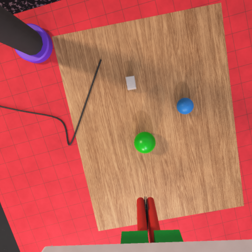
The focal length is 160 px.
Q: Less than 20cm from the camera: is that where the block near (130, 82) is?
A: Nope
